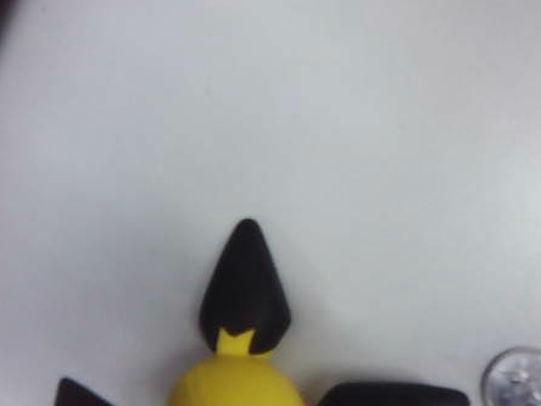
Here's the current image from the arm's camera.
Point (156,263) — depth? [cm] Reply in plain English.
The depth of point (156,263) is 13.6 centimetres.
Need depth of the silver coin at (531,393) from the camera. [cm] Reply in plain English.
The silver coin at (531,393) lies at roughly 11.1 centimetres from the camera.
Looking at this photo, what's the depth of point (159,193)? [cm] Reply in plain English.
The depth of point (159,193) is 13.8 centimetres.
How far does the camera sit from point (419,121)? [cm] Reply in plain English.
The range from the camera to point (419,121) is 12.4 centimetres.
whats closer to the camera point (83,73) or point (475,405)
Reply in plain English.
Between point (83,73) and point (475,405), the lens is nearest to point (475,405).
Quick one: depth of point (477,61)? [cm] Reply in plain English.
Measured from the camera, point (477,61) is 12.2 centimetres away.
